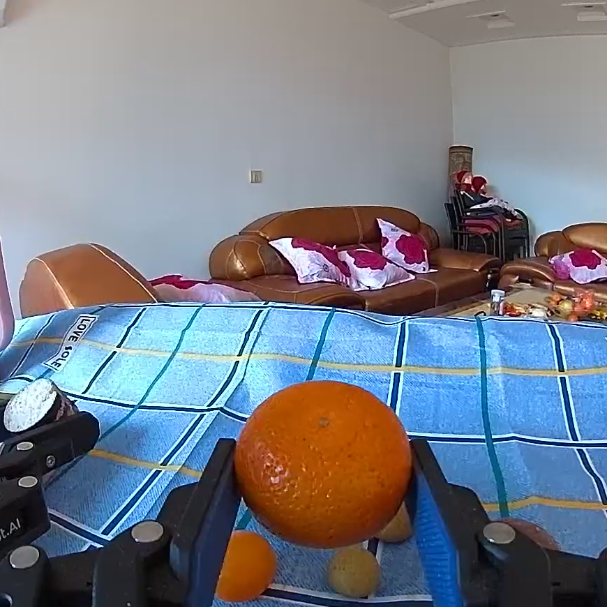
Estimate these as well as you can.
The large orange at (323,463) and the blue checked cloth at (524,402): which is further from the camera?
The blue checked cloth, it's more distant.

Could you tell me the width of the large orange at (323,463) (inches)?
Probably around 1.8 inches.

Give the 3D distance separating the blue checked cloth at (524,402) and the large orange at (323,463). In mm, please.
It's about 295 millimeters.

